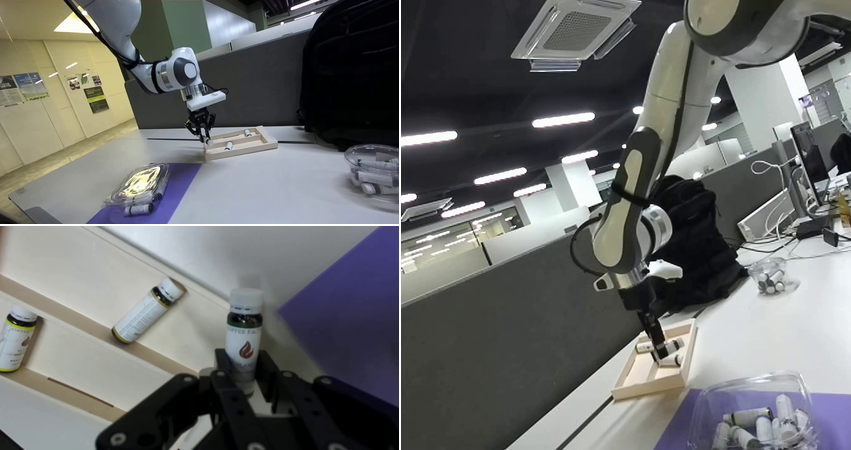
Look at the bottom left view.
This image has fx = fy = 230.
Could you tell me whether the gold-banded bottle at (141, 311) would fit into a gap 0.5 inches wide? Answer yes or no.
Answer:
no
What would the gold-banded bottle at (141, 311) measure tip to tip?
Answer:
I make the gold-banded bottle at (141, 311) about 3.2 inches.
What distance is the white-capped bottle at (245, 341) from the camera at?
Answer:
Somewhere near 5.9 inches.
